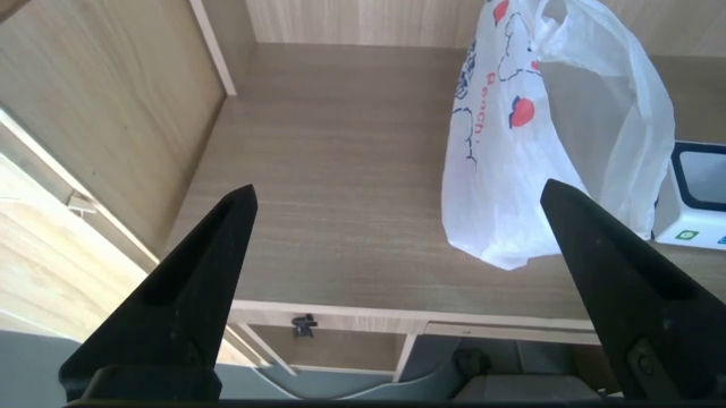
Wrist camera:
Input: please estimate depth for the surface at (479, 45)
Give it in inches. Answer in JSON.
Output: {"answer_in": 16.6}
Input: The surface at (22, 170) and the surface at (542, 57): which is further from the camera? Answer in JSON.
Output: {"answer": "surface at (542, 57)"}
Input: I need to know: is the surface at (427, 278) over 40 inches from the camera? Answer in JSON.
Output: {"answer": false}
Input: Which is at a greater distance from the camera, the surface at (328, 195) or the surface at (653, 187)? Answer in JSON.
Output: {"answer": "surface at (328, 195)"}
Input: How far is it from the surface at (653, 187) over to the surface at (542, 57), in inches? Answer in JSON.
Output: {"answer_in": 8.3}
